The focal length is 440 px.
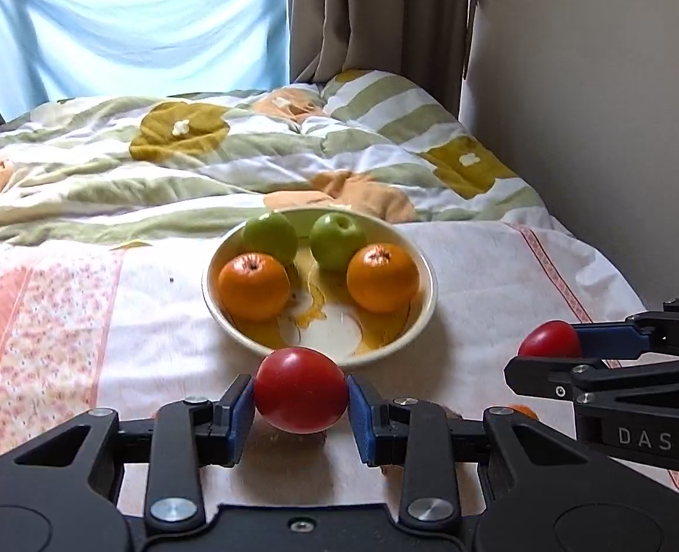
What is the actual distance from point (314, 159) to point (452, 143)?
1.218 feet

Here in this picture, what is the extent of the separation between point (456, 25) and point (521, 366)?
1.451m

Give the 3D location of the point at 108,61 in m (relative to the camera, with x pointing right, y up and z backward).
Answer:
(-0.814, 0.786, -1.277)

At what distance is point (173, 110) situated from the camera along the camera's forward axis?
1.010m

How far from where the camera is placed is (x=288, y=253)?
0.395 metres

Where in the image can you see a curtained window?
[134, 15]

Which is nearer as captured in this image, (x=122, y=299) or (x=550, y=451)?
(x=550, y=451)

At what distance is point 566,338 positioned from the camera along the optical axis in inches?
7.42

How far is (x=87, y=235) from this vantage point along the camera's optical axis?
740 mm

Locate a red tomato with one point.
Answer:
(300,390)

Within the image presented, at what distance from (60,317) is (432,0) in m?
1.445

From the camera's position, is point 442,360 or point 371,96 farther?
point 371,96

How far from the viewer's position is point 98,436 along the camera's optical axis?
0.079 metres

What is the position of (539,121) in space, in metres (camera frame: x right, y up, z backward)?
(0.579, 0.440, -1.103)

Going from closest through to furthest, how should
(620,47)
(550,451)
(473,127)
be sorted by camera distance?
(550,451), (620,47), (473,127)

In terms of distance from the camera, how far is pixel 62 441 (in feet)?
0.254

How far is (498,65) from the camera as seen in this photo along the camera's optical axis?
3.988ft

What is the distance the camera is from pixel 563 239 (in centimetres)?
48.3

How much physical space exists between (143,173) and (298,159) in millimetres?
338

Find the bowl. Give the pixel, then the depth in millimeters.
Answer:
[420,316], 352 millimeters
